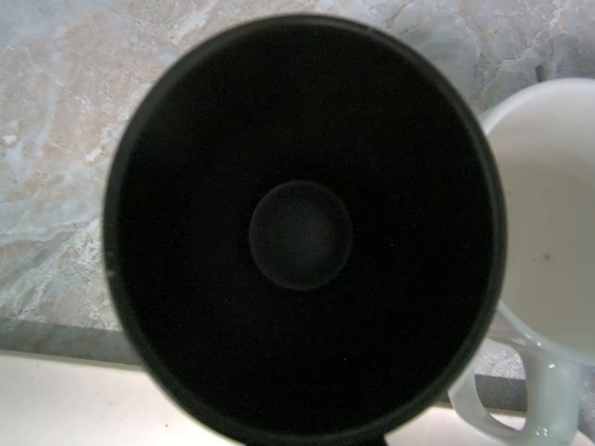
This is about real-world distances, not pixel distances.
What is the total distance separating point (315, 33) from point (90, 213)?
17.3cm

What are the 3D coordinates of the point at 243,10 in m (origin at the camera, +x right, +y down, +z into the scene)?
(-0.035, -0.133, 0.185)

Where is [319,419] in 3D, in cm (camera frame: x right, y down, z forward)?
(0.5, 4.1, 6.2)

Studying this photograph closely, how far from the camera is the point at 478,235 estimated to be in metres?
0.064

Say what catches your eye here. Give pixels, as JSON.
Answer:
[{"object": "upright white mug", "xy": [591, 220]}]

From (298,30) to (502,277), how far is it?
70 mm

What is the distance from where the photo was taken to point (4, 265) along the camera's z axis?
0.573ft

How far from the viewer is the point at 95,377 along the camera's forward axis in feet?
0.531

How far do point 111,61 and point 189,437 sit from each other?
0.218m

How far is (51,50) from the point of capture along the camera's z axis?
0.189 metres

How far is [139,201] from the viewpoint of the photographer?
0.213 feet

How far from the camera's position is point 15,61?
0.189 meters

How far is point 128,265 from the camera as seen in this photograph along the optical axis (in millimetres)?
60

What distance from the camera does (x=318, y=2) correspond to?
0.183 m

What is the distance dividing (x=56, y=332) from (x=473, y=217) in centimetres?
21.7

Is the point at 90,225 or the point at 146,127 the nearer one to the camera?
the point at 146,127

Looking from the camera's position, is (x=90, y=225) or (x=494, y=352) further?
(x=90, y=225)

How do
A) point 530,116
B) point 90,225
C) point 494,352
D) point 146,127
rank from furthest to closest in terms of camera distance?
point 90,225
point 494,352
point 530,116
point 146,127
